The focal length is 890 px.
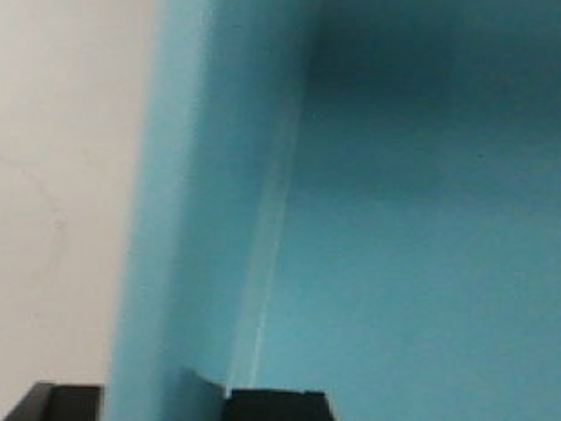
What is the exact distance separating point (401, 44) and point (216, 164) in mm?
94

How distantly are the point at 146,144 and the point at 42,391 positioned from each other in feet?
0.411

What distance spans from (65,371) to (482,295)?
10.8 cm

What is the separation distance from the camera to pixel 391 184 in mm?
213

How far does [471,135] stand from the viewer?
0.212 m

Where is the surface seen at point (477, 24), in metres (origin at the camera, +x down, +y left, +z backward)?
(-0.042, -0.043, -0.211)

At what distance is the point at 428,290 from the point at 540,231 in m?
0.028

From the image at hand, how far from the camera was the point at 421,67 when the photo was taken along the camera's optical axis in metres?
0.212

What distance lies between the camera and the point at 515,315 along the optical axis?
0.213 metres

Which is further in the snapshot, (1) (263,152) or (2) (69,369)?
(2) (69,369)

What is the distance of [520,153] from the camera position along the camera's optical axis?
0.212 m

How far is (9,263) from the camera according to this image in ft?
0.753

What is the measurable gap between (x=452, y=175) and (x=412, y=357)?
0.043 meters

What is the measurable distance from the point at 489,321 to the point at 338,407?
0.131ft

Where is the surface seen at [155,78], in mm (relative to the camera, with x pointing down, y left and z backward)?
(-34, 32, -228)

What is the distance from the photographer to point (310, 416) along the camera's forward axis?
0.347 ft

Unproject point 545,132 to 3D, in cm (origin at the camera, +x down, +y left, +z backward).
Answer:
(-1.7, -5.9, -21.2)

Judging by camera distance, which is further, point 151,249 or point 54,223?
point 54,223

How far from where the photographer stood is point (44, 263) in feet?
0.755

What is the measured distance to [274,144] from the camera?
0.627 feet
